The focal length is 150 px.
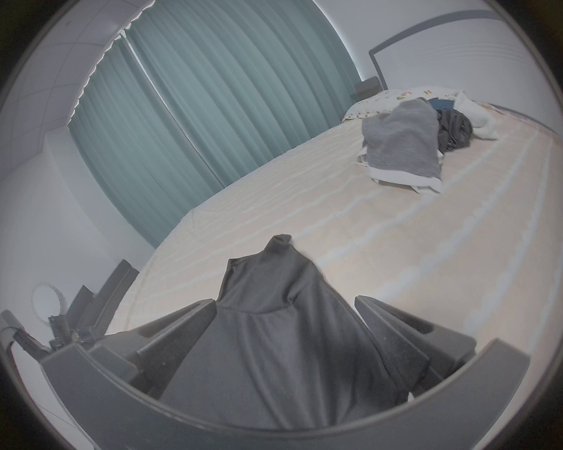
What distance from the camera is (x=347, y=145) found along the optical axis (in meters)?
0.51

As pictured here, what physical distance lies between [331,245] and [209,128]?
152.9cm

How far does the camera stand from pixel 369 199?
0.790 ft

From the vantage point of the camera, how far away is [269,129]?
4.068ft

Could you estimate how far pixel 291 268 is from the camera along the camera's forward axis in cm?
18.6

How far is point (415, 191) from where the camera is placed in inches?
7.72

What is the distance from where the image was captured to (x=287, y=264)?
194mm

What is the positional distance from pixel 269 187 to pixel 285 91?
3.716ft

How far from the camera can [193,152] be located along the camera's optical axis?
1.29 metres

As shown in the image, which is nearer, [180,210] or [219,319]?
[219,319]

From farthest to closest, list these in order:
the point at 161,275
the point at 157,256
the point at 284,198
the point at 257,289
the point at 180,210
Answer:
the point at 180,210 → the point at 157,256 → the point at 161,275 → the point at 284,198 → the point at 257,289

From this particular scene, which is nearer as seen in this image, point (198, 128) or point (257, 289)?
point (257, 289)

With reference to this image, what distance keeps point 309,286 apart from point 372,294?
69 mm

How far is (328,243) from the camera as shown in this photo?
0.22 meters

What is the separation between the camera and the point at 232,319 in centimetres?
18.5

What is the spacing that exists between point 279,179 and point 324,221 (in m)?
0.38

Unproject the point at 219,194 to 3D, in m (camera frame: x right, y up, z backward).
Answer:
(-0.476, 0.234, -1.112)

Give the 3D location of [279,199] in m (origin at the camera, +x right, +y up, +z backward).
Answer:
(-0.005, 0.073, -0.431)

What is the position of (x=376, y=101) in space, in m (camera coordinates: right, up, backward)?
(0.504, 0.648, -0.577)

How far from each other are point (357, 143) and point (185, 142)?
60.09 inches

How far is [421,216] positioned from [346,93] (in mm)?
1607

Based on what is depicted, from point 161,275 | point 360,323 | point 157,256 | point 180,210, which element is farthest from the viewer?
point 180,210

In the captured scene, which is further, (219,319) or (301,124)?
(301,124)
